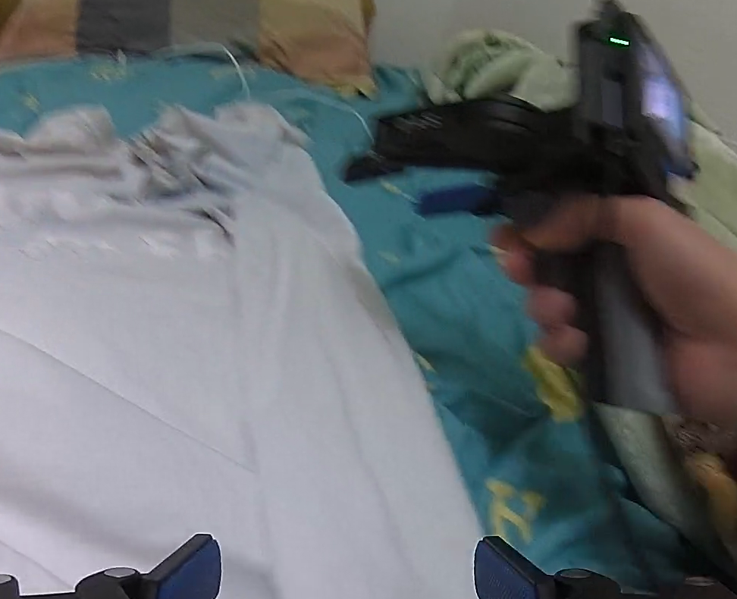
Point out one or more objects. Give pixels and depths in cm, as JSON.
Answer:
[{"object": "T-shirt", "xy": [162, 368], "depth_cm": 31.3}]

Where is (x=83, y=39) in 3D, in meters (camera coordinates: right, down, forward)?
(-0.481, -0.483, 0.834)

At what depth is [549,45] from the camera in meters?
1.148

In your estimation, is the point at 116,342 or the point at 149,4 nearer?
the point at 116,342

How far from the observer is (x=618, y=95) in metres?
0.230

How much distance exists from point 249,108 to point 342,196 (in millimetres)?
167

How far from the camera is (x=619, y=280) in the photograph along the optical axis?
0.247 m

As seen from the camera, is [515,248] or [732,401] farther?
[515,248]

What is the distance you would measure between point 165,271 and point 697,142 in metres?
0.541

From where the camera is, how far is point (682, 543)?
35.7 cm

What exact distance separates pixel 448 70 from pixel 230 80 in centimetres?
38.2

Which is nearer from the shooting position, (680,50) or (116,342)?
(116,342)

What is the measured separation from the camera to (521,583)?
0.105 m

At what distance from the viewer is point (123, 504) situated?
24.2 cm

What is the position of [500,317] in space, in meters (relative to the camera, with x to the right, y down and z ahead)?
(0.121, 0.014, 0.518)

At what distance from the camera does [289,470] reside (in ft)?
0.887

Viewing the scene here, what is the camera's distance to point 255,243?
16.97 inches

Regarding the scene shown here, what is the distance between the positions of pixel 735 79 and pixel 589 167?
78.9cm
